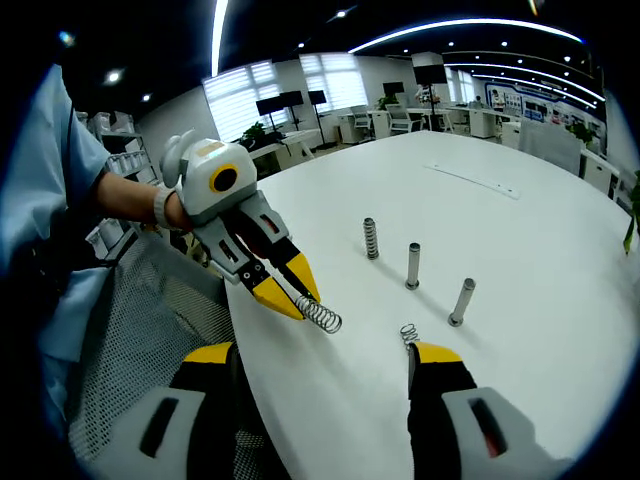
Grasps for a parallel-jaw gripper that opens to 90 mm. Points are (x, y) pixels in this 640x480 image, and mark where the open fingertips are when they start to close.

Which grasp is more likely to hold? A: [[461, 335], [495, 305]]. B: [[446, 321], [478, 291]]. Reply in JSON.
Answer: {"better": "B", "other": "misses"}

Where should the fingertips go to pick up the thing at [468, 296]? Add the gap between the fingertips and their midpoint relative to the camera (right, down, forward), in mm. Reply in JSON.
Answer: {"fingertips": [[443, 318], [477, 290]], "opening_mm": 52, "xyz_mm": [132, 54, 166]}

